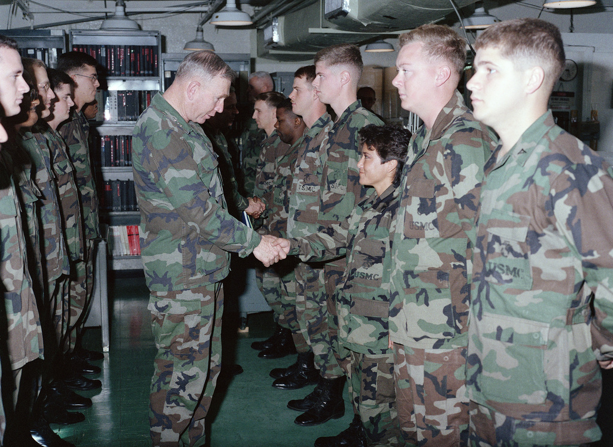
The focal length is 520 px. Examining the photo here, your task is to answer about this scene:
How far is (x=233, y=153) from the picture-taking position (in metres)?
5.21

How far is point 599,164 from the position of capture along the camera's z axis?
125cm

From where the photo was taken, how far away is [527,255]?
4.26ft

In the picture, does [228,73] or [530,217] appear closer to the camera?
[530,217]

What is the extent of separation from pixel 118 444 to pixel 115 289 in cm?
327

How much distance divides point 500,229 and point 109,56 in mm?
4817

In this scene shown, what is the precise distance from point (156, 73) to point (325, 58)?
3050 mm

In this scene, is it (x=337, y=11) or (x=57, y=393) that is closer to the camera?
(x=57, y=393)

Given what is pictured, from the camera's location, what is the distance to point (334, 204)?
2.60 meters

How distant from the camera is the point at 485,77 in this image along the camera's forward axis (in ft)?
4.54

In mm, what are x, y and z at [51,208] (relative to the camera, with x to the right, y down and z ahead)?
(-1333, -80, 2697)

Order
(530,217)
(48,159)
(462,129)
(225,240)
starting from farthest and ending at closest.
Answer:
(48,159) → (225,240) → (462,129) → (530,217)

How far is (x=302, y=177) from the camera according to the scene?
9.47 ft

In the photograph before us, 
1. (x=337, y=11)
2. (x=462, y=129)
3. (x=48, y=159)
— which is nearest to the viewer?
(x=462, y=129)

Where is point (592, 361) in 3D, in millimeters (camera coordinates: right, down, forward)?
(730, 351, 1319)

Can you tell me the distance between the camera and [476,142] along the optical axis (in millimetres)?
1647

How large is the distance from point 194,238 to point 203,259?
103 millimetres

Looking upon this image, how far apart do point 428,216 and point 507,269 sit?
1.28ft

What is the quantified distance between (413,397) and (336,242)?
3.11 ft

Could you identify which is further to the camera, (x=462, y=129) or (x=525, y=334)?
(x=462, y=129)

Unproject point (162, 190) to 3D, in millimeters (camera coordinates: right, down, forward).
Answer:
(-617, -142, 2215)

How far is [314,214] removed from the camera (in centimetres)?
283

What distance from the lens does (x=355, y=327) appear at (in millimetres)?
2174
